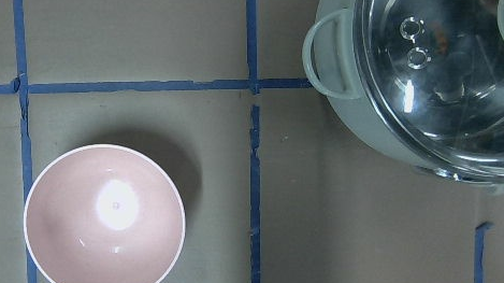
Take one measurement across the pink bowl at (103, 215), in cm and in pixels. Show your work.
Actual size ≈ 14.9 cm
Opposite edges: (24, 223), (184, 223)
Size in pixels = 184 - 24 = 160 px
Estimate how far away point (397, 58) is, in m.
0.469
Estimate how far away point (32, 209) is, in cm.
46.2
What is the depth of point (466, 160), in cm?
39.7
